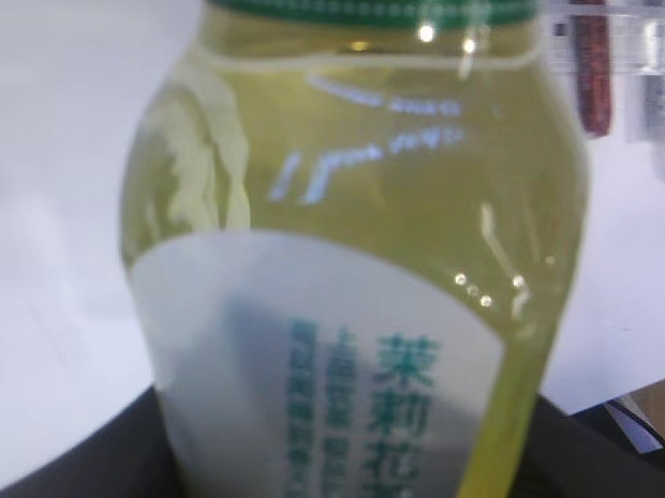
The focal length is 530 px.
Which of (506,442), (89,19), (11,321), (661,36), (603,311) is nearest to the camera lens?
(506,442)

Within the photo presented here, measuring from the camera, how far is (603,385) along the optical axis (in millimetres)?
314

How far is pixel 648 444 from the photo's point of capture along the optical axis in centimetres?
52.1

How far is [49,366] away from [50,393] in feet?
0.043

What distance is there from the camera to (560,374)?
305 millimetres

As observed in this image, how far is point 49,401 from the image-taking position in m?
0.242

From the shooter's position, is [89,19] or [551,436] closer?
[551,436]

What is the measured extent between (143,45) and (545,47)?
18.2 centimetres

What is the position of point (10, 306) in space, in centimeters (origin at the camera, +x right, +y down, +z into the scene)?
(-13.7, 2.5, 22.7)

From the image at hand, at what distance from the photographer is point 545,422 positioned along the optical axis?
0.271ft

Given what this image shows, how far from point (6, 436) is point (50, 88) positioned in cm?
15.7

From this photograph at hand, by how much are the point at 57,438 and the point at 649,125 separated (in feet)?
1.077

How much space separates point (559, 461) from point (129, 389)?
220 mm

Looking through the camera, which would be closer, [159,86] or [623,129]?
[159,86]

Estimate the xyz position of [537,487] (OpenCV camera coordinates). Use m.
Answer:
(0.025, 0.029, 0.066)

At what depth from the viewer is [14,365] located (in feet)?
0.769

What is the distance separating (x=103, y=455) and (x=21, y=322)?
0.187 metres

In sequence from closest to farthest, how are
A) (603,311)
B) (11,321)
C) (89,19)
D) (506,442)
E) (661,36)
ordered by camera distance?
(506,442) < (89,19) < (11,321) < (661,36) < (603,311)

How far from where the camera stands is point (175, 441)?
7.7 centimetres

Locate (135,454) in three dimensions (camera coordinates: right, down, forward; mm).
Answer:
(-27, 28, 73)

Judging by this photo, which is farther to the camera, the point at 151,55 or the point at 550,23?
the point at 550,23

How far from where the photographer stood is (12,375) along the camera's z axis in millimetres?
235

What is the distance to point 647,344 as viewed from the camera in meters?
0.313
